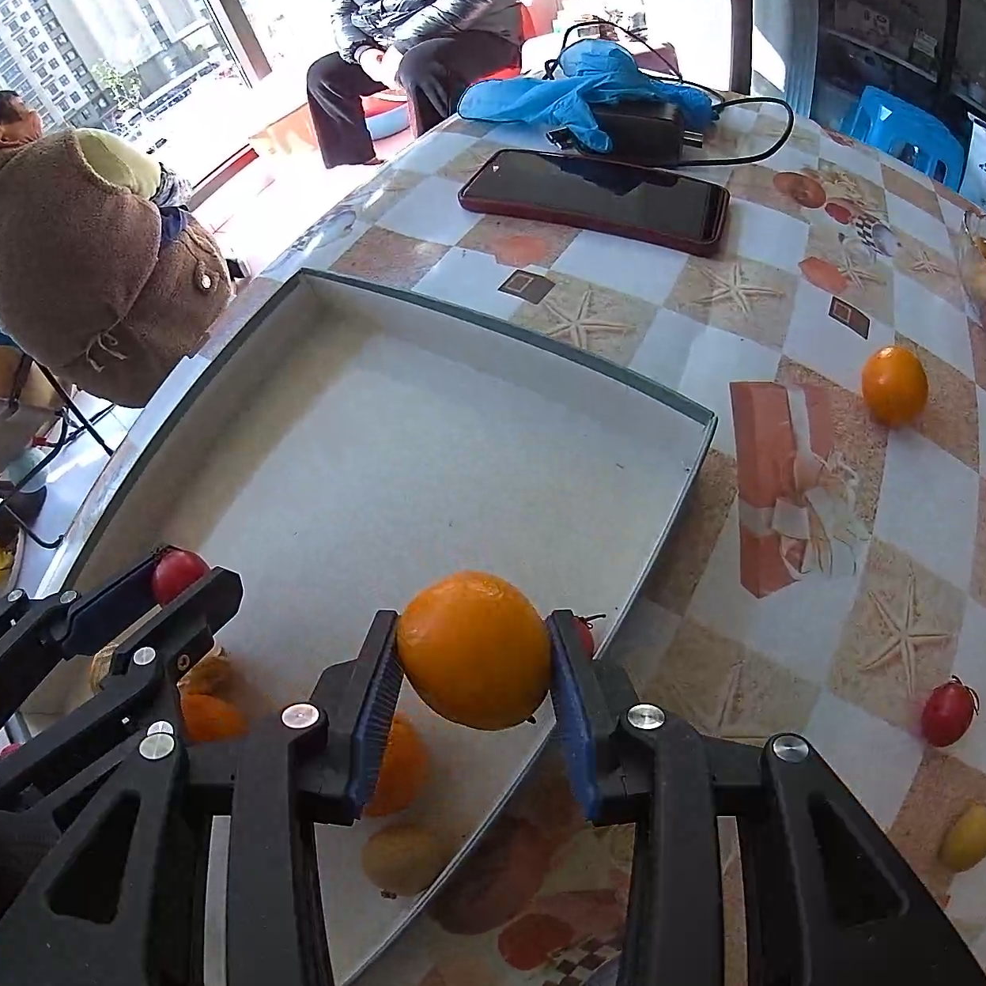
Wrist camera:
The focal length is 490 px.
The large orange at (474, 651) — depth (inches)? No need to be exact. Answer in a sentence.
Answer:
Measured from the camera, the large orange at (474, 651) is 4 in away.
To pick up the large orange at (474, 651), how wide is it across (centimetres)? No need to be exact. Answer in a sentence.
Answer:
To fit around the large orange at (474, 651), the fingers should spread 3 cm.
